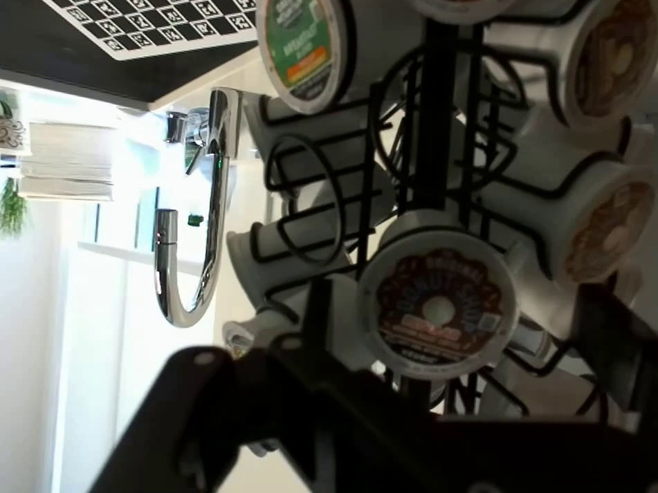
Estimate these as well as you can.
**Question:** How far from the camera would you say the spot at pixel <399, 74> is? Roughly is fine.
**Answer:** 21 centimeters

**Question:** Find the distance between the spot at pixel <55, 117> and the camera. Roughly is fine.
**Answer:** 123 centimeters

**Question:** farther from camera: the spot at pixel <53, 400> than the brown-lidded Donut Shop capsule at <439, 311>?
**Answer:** yes

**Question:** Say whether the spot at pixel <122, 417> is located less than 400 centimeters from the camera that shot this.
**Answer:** yes

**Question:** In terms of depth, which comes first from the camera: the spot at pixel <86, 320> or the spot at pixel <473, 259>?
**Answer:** the spot at pixel <473, 259>

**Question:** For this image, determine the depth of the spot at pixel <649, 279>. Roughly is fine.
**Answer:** 77 centimeters

